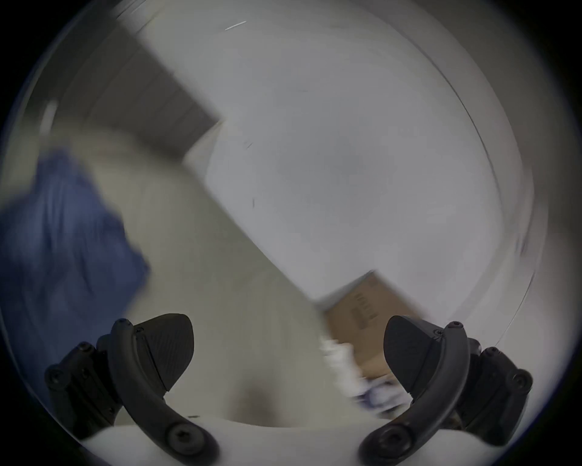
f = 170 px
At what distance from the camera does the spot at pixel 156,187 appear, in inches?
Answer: 21.2 in.
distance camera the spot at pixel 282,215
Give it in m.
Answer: 1.112 m.
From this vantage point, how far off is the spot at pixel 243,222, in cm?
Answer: 111.4 cm.
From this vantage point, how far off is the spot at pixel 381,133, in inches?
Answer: 39.5 in.
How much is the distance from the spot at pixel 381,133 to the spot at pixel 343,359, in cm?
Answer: 143.4 cm.
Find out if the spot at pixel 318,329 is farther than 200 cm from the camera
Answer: No.
